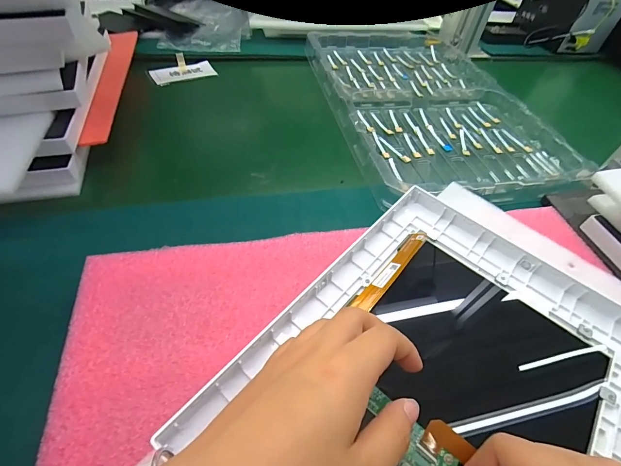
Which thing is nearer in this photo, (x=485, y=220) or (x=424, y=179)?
(x=485, y=220)

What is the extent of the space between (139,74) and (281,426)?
0.599m

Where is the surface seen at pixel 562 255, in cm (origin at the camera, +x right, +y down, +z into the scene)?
(24.6, 2.2, 31.9)

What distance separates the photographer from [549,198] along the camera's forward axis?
1.346 ft

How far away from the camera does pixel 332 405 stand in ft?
0.446

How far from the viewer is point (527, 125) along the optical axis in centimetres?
51.6

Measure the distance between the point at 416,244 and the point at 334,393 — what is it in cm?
18.7

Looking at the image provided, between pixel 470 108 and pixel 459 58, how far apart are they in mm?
183

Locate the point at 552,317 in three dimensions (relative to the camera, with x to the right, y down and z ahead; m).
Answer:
(0.202, 0.070, 0.273)

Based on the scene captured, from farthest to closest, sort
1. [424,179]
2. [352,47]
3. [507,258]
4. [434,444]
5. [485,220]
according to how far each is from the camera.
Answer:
[352,47]
[424,179]
[485,220]
[507,258]
[434,444]

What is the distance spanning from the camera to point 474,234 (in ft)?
1.046

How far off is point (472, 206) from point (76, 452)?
38.8 centimetres

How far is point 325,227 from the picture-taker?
1.172 ft

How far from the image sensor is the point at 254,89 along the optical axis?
0.780 meters

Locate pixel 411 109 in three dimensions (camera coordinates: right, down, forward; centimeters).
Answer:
(16.5, -20.0, 53.4)

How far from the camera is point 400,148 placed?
465mm

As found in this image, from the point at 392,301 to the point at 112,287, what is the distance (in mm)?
727

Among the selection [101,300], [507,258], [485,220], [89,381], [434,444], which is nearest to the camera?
[434,444]

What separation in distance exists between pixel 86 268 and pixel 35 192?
3.99 inches

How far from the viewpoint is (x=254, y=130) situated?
2.768 ft

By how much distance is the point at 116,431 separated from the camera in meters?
0.210

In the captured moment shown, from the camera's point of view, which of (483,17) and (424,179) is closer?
(424,179)
